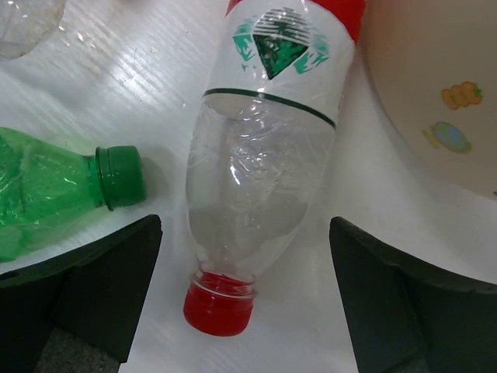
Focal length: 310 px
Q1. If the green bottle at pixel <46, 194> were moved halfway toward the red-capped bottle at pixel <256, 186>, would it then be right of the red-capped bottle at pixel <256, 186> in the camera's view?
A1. no

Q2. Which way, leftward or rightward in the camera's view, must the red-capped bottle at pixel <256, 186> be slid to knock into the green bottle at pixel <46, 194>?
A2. leftward

